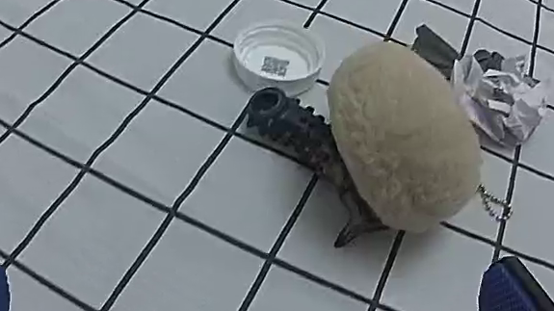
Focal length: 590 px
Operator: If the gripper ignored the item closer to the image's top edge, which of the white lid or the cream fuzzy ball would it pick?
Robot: the cream fuzzy ball
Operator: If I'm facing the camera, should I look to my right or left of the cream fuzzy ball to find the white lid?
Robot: right
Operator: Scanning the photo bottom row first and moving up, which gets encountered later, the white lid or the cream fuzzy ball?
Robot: the white lid
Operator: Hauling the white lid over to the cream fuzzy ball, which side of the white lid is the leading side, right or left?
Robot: right
